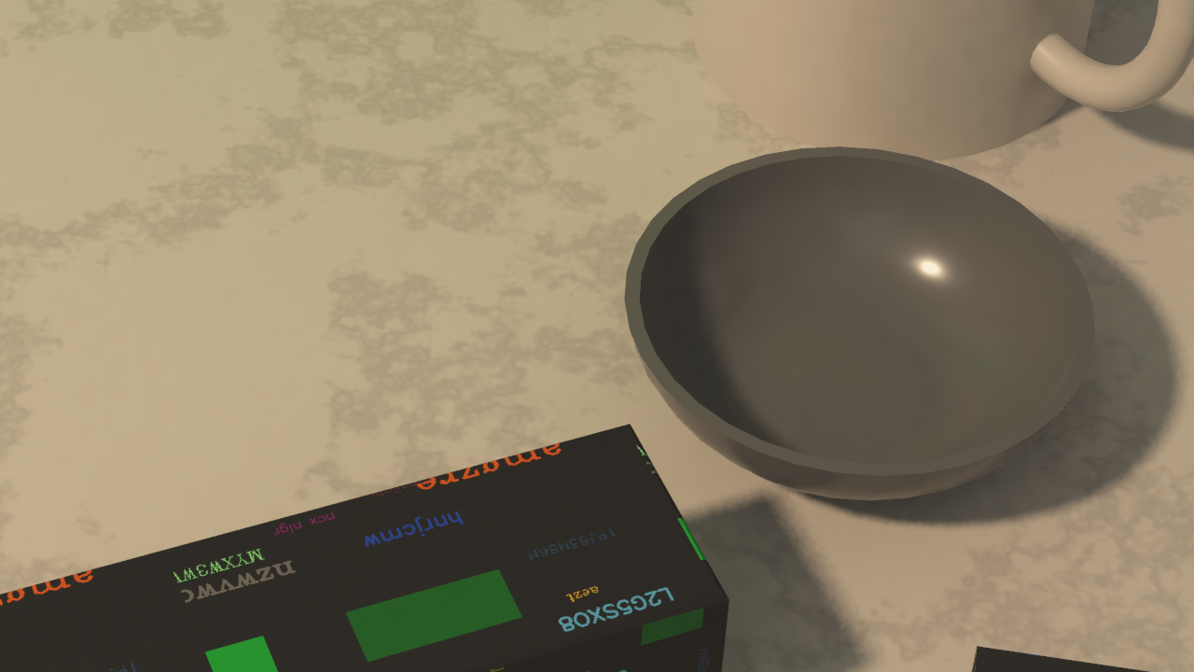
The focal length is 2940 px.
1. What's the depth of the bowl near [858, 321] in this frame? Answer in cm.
Around 61.1 cm
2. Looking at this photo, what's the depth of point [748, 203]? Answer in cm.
Around 61.2 cm
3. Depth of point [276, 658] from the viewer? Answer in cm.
Around 49.8 cm
